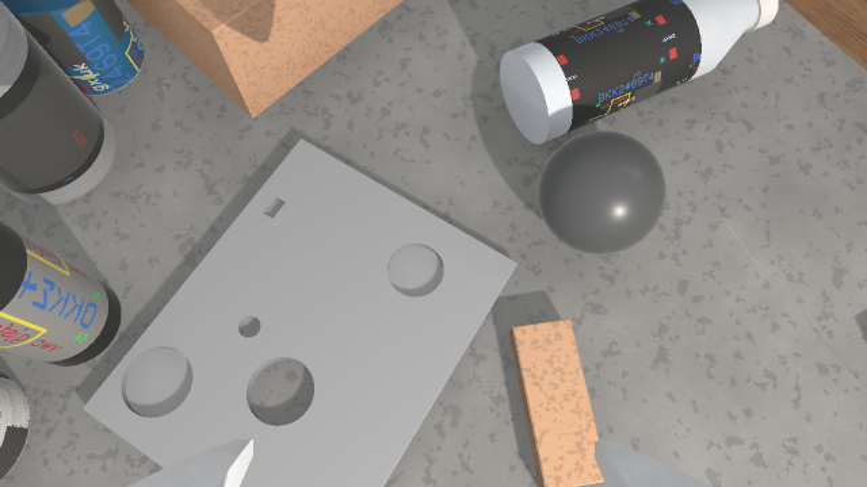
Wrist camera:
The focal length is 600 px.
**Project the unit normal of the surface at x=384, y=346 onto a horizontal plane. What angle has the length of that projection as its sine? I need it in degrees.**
Around 0°.

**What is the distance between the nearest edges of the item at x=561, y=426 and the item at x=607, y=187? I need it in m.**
Around 0.04 m.

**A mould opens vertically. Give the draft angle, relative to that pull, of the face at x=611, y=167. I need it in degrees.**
Around 82°.

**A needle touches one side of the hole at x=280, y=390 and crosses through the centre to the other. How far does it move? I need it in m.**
Around 0.03 m.

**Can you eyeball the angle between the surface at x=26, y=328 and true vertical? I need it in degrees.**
Around 0°.

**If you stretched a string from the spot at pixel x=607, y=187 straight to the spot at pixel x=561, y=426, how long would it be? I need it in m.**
Around 0.12 m.

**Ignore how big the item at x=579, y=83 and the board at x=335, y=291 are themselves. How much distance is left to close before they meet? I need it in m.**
Around 0.07 m.

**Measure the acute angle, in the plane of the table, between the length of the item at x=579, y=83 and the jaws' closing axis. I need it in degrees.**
Around 26°.

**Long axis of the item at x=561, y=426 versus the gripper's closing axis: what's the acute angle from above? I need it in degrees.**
Around 81°.

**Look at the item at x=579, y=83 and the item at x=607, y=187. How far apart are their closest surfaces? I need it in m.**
Around 0.01 m.

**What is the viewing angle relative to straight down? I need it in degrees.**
Around 21°.

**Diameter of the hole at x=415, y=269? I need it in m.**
Around 0.03 m.

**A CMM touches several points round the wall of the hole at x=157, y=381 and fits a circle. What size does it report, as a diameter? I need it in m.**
Around 0.04 m.

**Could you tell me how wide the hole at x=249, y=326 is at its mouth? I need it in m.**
Around 0.01 m.

